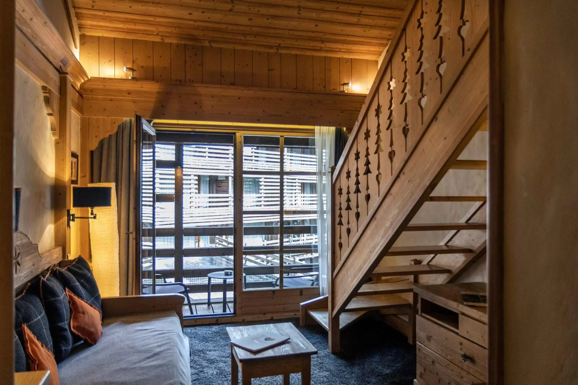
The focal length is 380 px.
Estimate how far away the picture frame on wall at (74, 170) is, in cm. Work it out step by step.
Edges: (74, 152), (74, 184)
Actual size ≈ 29.9 cm
Apparent size = 184 − 152 = 32 px
Depth = focal length × actual size / apparent size = 380 × 29.9 / 32 = 355.1 cm
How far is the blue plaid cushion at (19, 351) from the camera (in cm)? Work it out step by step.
Edges: (15, 331), (15, 372)
Actual size ≈ 18.2 cm
Apparent size = 372 − 331 = 41 px
Depth = focal length × actual size / apparent size = 380 × 18.2 / 41 = 168.7 cm
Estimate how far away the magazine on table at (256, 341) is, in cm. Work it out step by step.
Edges: (230, 343), (289, 337)
Actual size ≈ 38.6 cm
Apparent size = √((289 − 230)² + (343 − 337)²) = 59 px
Depth = focal length × actual size / apparent size = 380 × 38.6 / 59 = 248.6 cm
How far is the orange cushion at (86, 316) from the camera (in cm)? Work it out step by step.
Edges: (66, 288), (95, 344)
Actual size ≈ 42.6 cm
Apparent size = √((95 − 66)² + (344 − 288)²) = 63 px
Depth = focal length × actual size / apparent size = 380 × 42.6 / 63 = 257.0 cm
